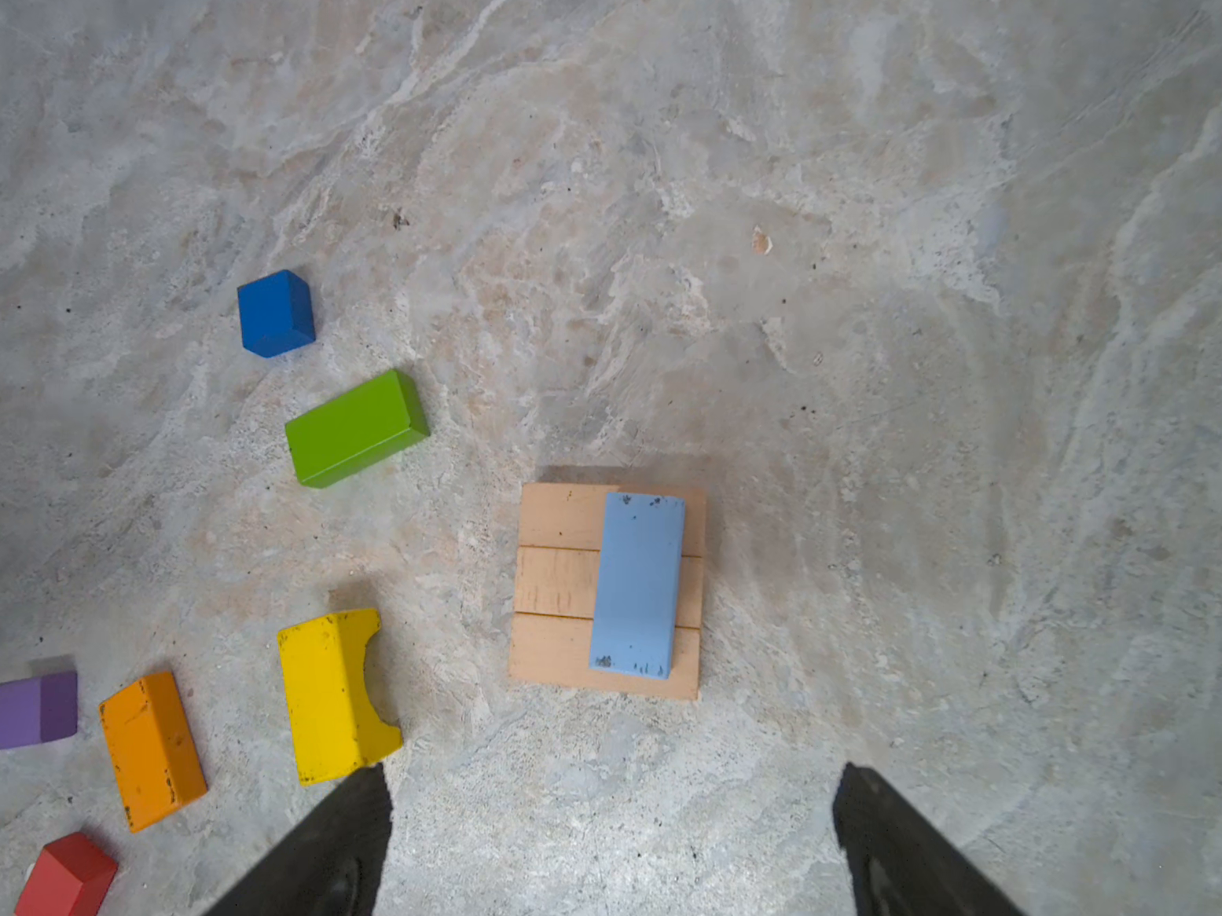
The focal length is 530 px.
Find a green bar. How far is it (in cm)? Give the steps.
Location: (372, 423)
Edge pixels: (293, 460), (417, 400)
Span in pixels = √((417 − 293)² + (460 − 400)²) = 138 px
Actual span ≈ 6.3 cm
Depth = focal length × actual span ÷ span in pixels = 530 × 6.3 ÷ 138 = 24.2 cm
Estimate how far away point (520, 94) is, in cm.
26.0
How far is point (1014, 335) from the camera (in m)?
0.203
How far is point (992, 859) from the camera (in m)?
0.184
